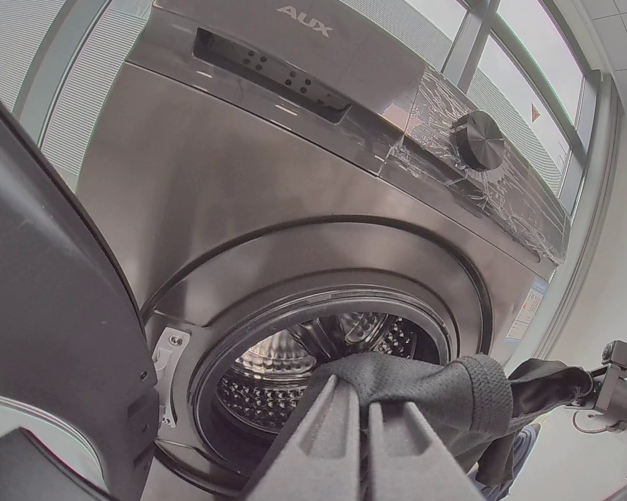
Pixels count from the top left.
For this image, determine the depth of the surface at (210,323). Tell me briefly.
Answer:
It's about 20.8 cm away.
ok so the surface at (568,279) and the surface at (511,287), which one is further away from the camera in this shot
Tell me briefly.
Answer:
The more distant is the surface at (568,279).
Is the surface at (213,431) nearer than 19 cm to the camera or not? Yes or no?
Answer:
No
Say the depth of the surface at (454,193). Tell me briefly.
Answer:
Maybe 20.5 cm.
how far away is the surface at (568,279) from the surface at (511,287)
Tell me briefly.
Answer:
Roughly 184.1 cm in a straight line.
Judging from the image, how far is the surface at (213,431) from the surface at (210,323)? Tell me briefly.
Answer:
Around 15.0 cm.
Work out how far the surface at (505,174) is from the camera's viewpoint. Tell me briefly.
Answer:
21.3 cm, roughly.
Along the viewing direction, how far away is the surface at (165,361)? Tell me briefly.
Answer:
The surface at (165,361) sits about 20.0 cm away.
